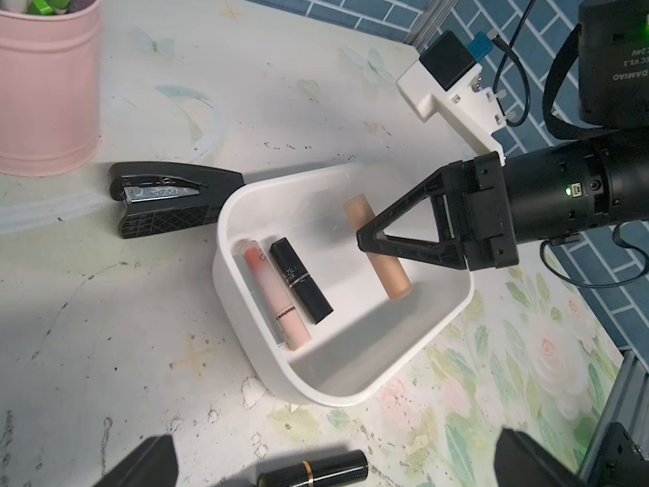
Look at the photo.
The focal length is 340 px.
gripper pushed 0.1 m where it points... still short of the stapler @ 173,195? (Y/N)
Y
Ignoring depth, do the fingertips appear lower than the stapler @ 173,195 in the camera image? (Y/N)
Y
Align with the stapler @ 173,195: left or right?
left
